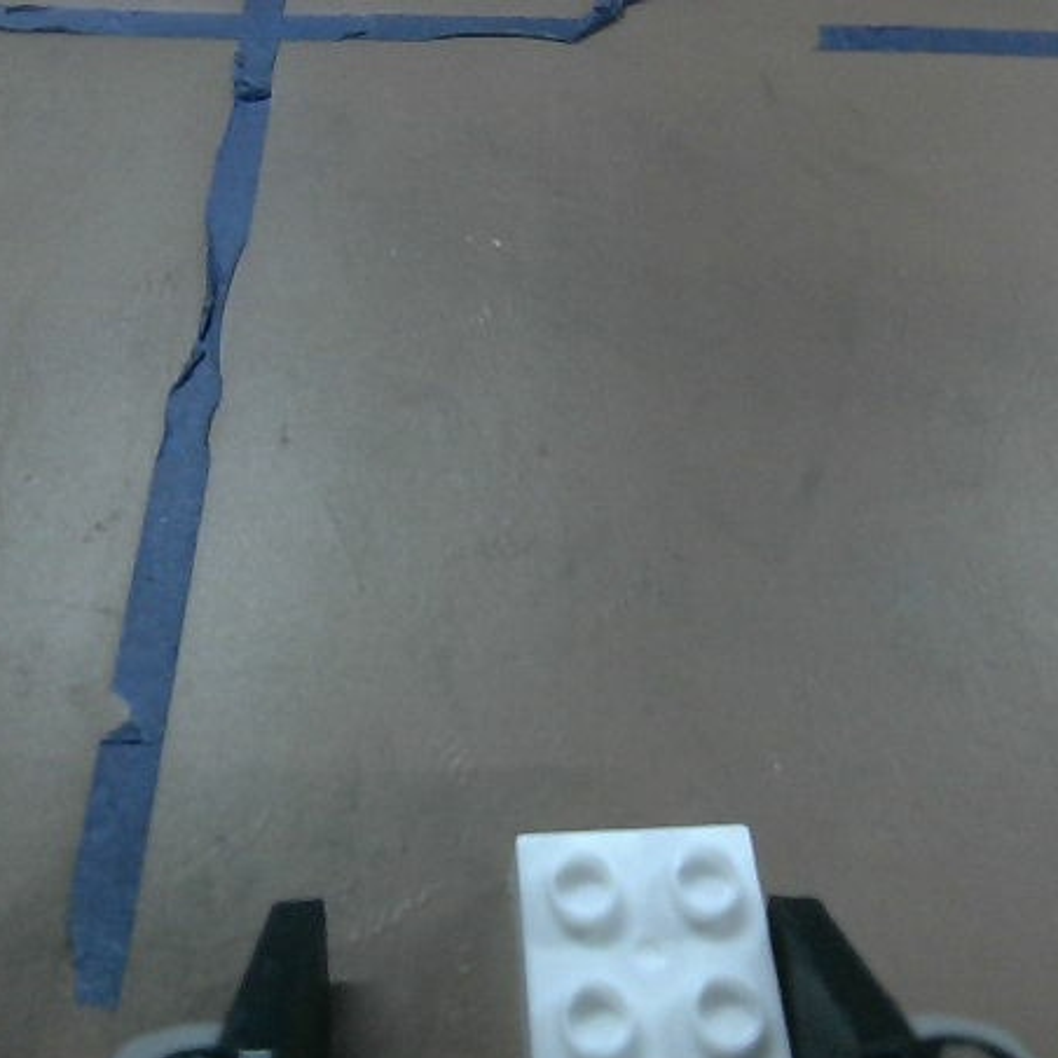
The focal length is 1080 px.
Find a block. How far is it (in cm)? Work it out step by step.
Pixel: (654, 995)
Endpoints: (526, 974), (771, 957)
Span in pixels = sqrt((771 - 526)**2 + (974 - 957)**2) = 246 px
Physical span ~ 3.1 cm
Distance from the camera = focal length * physical span / span in pixels = 1080 * 3.1 / 246 = 13.6 cm
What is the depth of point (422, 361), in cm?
21.4
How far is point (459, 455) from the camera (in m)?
0.20
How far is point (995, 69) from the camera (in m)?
0.26
